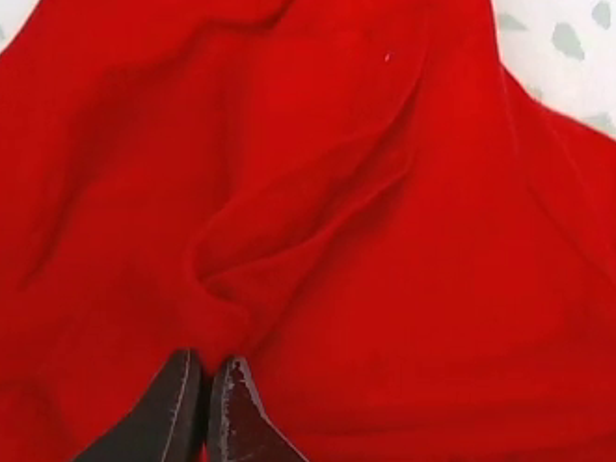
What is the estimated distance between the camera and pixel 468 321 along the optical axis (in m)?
0.26

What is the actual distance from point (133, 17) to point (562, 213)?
171mm

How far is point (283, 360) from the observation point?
0.811 feet

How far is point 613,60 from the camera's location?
281 mm

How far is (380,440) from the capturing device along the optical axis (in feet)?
0.83

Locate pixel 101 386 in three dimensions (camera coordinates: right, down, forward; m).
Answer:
(-0.079, 0.059, 0.269)

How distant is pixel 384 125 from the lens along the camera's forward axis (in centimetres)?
25.0

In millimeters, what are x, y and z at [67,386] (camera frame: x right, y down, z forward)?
(-92, 59, 269)

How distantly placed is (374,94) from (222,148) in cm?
6.0

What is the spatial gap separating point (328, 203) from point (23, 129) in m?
0.12

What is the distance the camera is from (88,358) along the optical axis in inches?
10.66

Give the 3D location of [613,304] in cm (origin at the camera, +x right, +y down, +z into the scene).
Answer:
(10.6, 2.6, 26.0)

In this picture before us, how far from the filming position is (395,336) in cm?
25.5

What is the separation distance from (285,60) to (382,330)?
4.01 inches

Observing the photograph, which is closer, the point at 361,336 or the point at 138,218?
the point at 361,336

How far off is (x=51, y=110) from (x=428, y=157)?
13.9cm

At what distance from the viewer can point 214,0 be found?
10.72 inches

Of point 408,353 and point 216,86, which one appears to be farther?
point 216,86

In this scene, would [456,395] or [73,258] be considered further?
[73,258]

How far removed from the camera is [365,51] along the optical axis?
26.1cm

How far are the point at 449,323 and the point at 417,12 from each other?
0.361 feet
